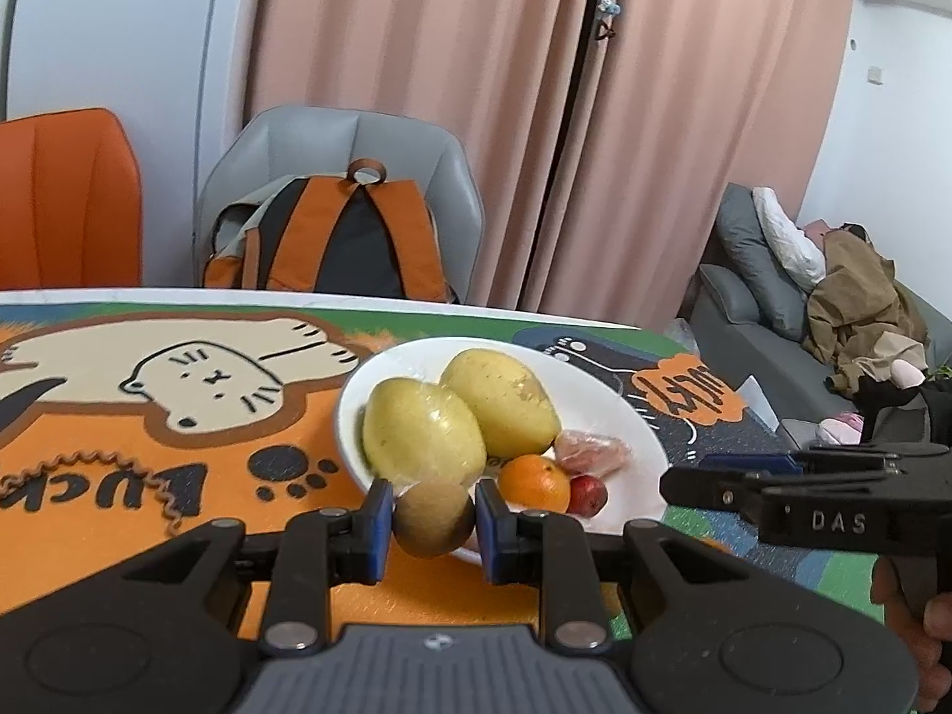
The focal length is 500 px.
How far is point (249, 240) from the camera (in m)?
0.642
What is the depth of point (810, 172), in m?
1.787
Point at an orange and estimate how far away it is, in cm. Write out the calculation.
Pixel: (531, 480)
Edge pixels: (498, 477), (570, 486)
Apparent size = sqrt((570 - 498)**2 + (486 - 477)**2) = 73 px
Physical size ~ 3.9 cm
Distance from the camera = focal length * physical size / apparent size = 500 * 3.9 / 73 = 26.7 cm
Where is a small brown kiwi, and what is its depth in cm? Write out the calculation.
Pixel: (432, 513)
Edge pixels: (433, 482), (433, 557)
Apparent size = 557 - 482 = 75 px
Physical size ~ 2.1 cm
Distance from the camera = focal length * physical size / apparent size = 500 * 2.1 / 75 = 14.0 cm
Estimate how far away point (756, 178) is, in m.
1.749
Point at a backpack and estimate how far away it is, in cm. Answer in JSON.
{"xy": [306, 235], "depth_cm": 67.0}
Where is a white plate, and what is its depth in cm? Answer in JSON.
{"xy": [586, 405], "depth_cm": 34.5}
